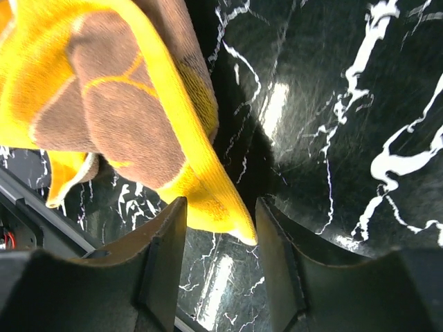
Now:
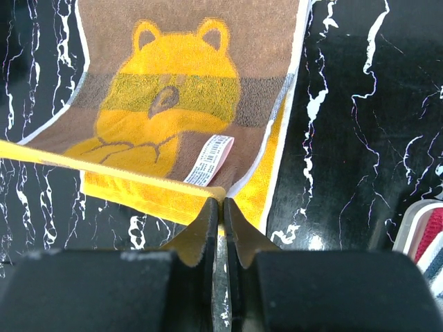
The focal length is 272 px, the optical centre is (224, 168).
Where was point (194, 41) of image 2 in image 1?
out of view
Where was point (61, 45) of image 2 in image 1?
out of view
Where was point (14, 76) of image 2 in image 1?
out of view
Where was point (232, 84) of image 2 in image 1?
out of view
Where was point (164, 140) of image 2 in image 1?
out of view
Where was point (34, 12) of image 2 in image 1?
out of view
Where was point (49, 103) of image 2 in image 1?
out of view
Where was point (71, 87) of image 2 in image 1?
out of view
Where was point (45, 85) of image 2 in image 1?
out of view
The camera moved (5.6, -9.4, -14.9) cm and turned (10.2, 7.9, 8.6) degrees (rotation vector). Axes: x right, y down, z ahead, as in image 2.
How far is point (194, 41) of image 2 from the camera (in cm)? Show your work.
Match in image 1: out of view, so can't triangulate
Estimated depth ≈ 26.7 cm
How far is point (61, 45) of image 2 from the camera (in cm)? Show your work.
Match in image 1: out of view, so can't triangulate
Estimated depth ≈ 34.8 cm
